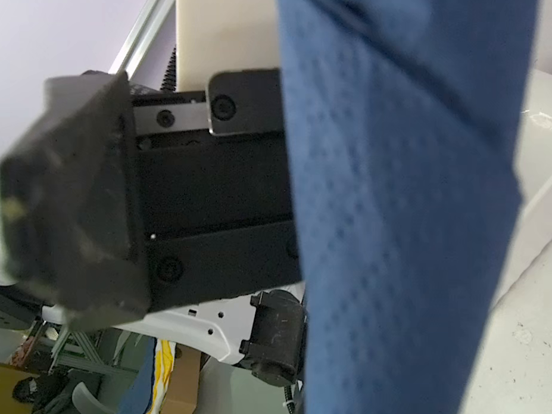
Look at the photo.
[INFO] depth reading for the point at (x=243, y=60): 13.7 cm
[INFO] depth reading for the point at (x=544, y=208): 30.6 cm
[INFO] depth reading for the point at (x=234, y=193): 13.8 cm
